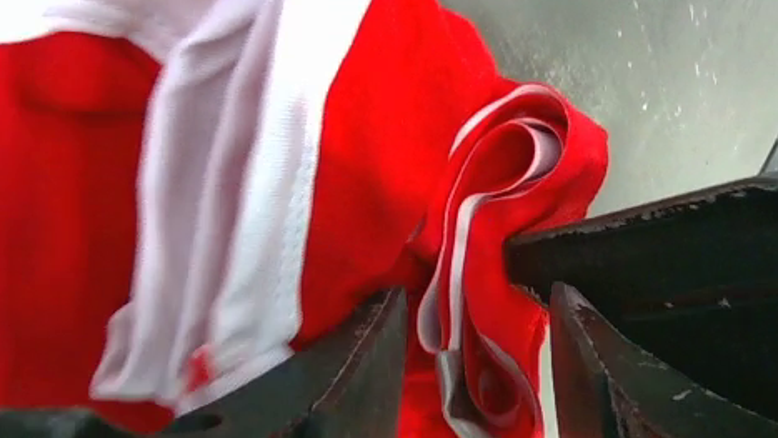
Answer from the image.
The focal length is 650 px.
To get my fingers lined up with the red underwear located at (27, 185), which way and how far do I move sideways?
Left: 6.4 centimeters
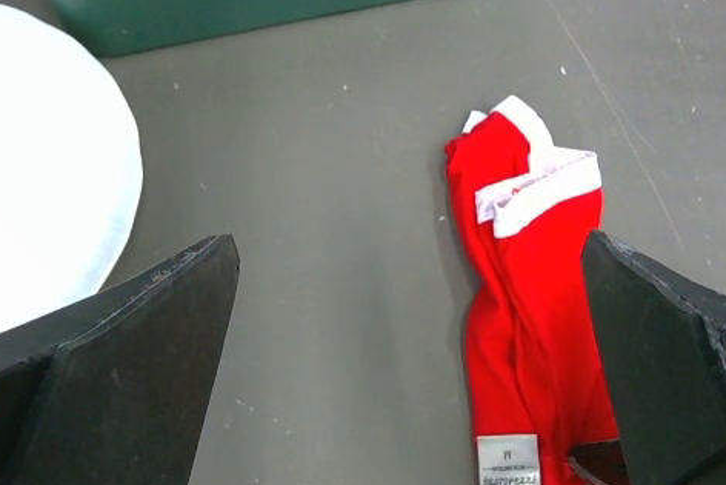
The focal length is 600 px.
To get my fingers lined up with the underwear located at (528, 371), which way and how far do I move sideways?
Right: 6.6 centimeters
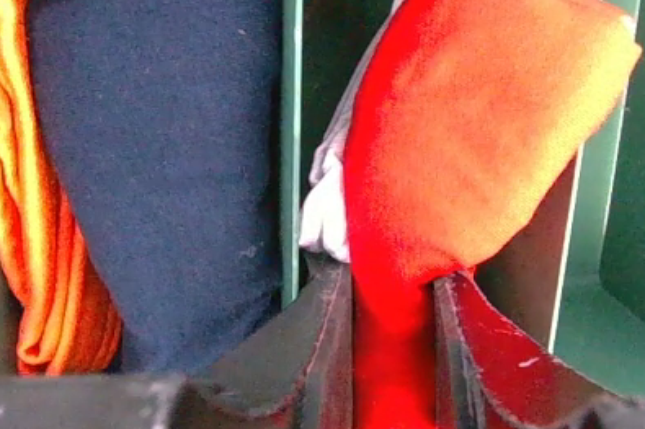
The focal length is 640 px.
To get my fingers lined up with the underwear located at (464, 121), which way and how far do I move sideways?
Right: 1.3 centimeters
